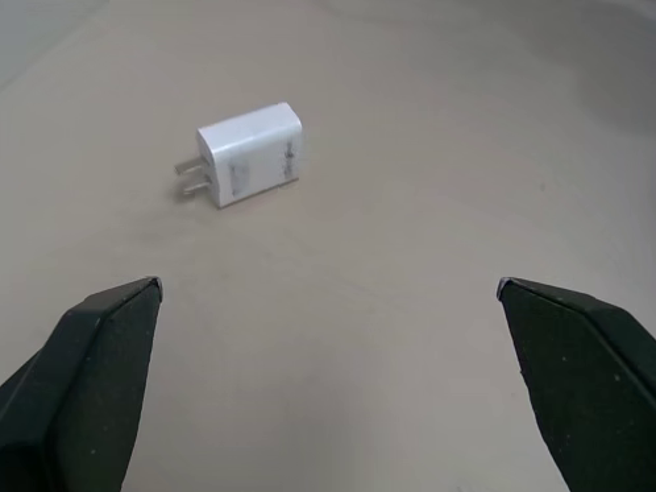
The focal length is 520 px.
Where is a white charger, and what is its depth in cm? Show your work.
Position in the image: (250, 151)
Edge pixels: (228, 119), (253, 194)
Apparent size = sqrt((253 - 228)^2 + (194 - 119)^2) = 79 px
Physical size ≈ 3.4 cm
Distance from the camera = focal length * physical size / apparent size = 520 * 3.4 / 79 = 22.4 cm
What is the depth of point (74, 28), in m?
0.324
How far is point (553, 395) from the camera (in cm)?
8.3
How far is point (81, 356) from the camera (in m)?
0.067
